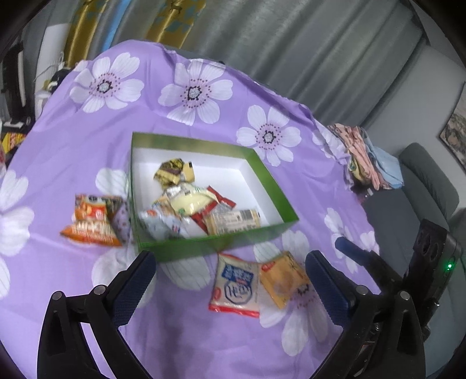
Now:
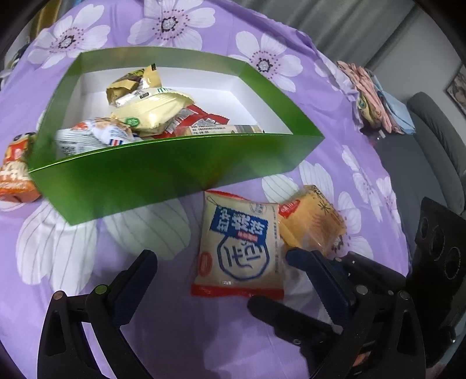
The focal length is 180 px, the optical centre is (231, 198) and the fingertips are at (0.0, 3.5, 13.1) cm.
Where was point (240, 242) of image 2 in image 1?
[236, 284]
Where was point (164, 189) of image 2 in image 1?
[196, 252]
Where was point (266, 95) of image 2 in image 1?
[264, 182]
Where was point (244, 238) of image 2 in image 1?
[239, 282]
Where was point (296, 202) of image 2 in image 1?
[272, 263]
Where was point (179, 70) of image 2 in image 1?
[203, 155]
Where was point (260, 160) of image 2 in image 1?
[255, 234]
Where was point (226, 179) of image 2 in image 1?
[232, 246]
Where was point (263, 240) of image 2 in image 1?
[249, 284]
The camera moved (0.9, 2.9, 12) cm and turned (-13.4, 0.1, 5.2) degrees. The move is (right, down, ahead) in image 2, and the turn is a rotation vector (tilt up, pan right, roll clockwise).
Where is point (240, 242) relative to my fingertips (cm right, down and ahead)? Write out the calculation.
In image 1: (236, 284)
Lens distortion: small
With the camera's turn undone = (236, 284) rotated by (13.4, -0.1, -5.2) degrees = (241, 236)
Disparity in y = 236 - 242 = -6 px, too small to triangulate
Estimated depth ~ 13.8 cm
Right of the camera = (x - centre x) * depth / focal length = (240 - 231) * 13.8 / 180 = 0.7 cm
Down from the camera = (y - centre y) * depth / focal length = (242 - 198) * 13.8 / 180 = 3.4 cm
Offset = (right, down, depth) - fingertips = (0.7, 3.4, 13.8) - (0.0, 3.5, 13.1) = (0.7, -0.1, 0.7) cm
Between the fingers? maybe
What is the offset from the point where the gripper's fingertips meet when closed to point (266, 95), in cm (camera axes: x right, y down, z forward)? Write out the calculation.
In image 1: (264, 182)
Lens distortion: too large to triangulate
Estimated depth ~ 24.0 cm
Right of the camera ~ 5.4 cm
Down from the camera ~ -15.9 cm
Offset = (right, down, depth) - fingertips = (5.4, -15.9, 24.0) - (0.0, 3.5, 13.1) = (5.4, -19.4, 10.9) cm
Between the fingers? no
